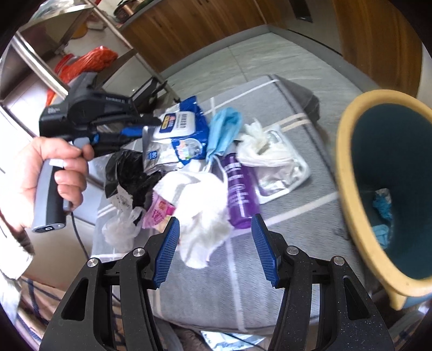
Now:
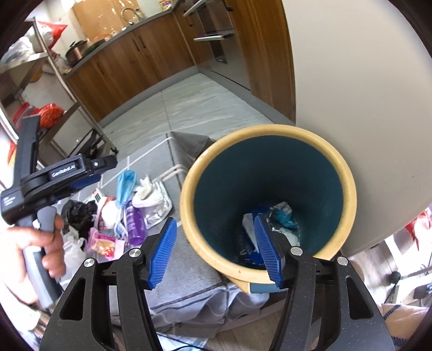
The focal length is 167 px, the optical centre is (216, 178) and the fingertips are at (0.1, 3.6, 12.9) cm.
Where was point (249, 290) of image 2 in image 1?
[402, 304]
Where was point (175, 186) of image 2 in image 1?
[305, 141]
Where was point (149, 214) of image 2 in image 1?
[266, 179]
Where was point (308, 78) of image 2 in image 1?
out of view
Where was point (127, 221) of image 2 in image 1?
[230, 188]
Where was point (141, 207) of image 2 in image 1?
[255, 165]
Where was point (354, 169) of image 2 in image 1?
out of view
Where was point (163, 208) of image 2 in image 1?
[292, 173]
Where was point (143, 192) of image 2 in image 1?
[258, 142]
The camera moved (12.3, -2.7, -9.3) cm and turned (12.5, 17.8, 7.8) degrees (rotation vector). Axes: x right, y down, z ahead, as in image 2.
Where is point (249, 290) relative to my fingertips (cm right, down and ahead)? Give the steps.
Same point in image 1: (402, 304)
Lens distortion: too large to triangulate
Estimated depth ≈ 15.2 cm
Right of the camera ≈ 3.6 cm
Down from the camera ≈ 12.4 cm
Offset = (right, down, depth) − fingertips = (3.6, 12.4, 15.2) − (0.1, 3.6, 12.9) = (3.5, 8.8, 2.3) cm
Between the fingers? no
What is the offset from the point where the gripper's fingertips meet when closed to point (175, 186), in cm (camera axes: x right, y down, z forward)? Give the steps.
Same point in image 1: (305, 141)
Lens distortion: too large to triangulate
Estimated depth ≈ 30.8 cm
Right of the camera ≈ -7.8 cm
Down from the camera ≈ 1.5 cm
Offset = (right, down, depth) − fingertips = (-7.8, 1.5, 30.8) − (0.1, 3.6, 12.9) = (-7.9, -2.1, 17.9) cm
Between the fingers? no
